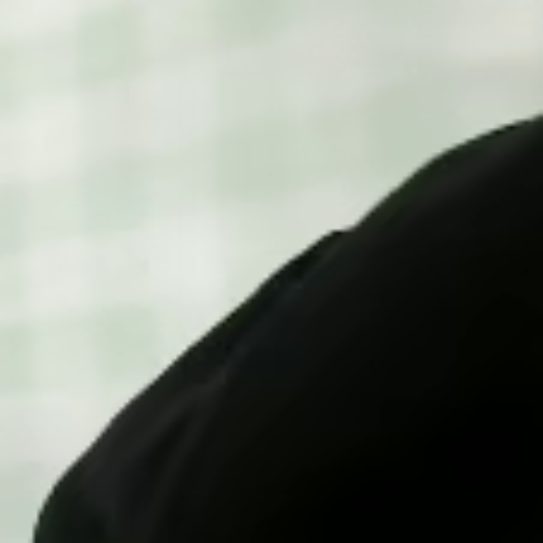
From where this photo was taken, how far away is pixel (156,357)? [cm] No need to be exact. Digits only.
57

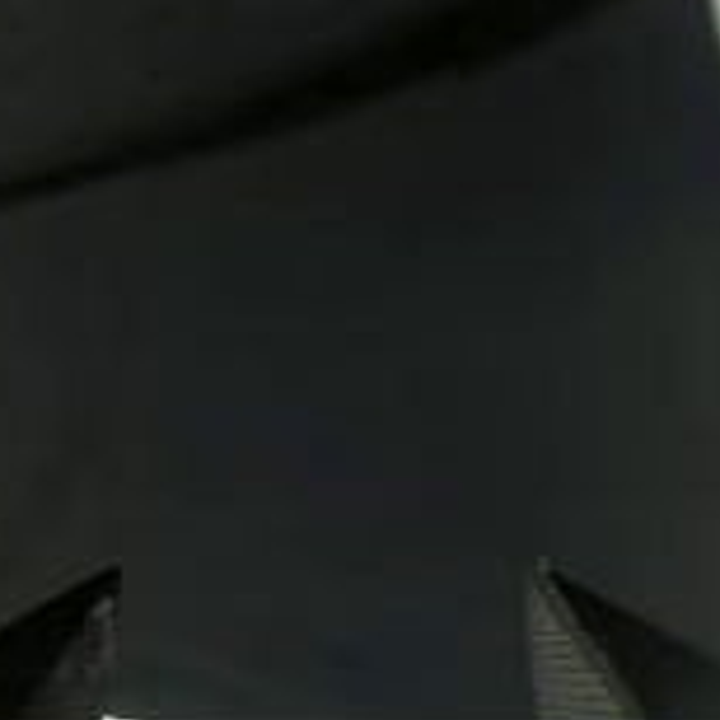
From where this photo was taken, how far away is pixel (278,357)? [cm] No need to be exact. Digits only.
28

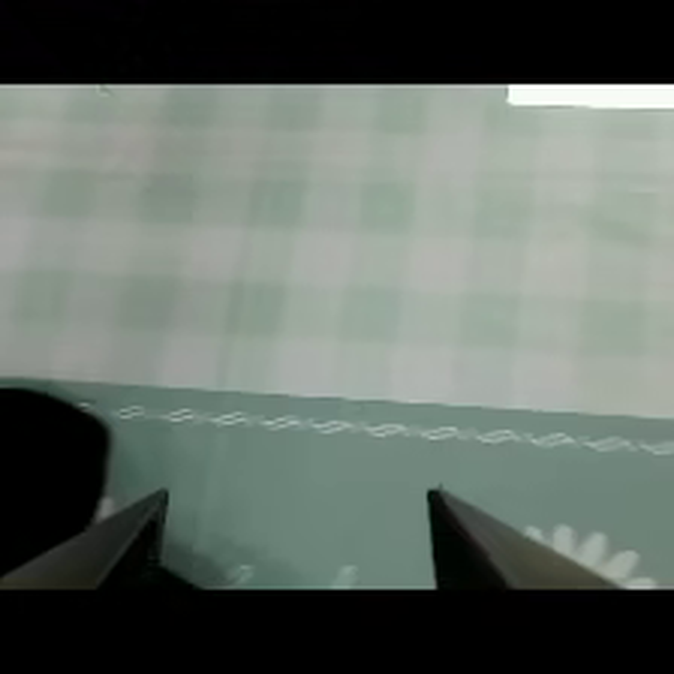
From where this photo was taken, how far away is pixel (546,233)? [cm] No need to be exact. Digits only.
48

